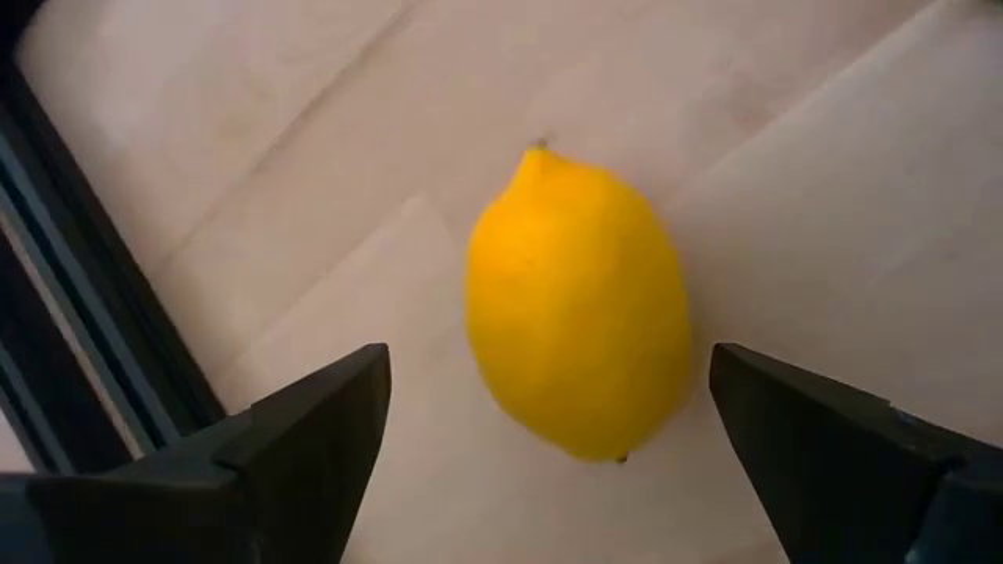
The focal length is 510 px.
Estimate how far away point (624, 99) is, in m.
0.13
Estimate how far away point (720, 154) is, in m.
0.13
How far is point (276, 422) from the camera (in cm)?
7.2
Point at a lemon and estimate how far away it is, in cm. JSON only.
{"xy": [579, 306], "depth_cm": 9.4}
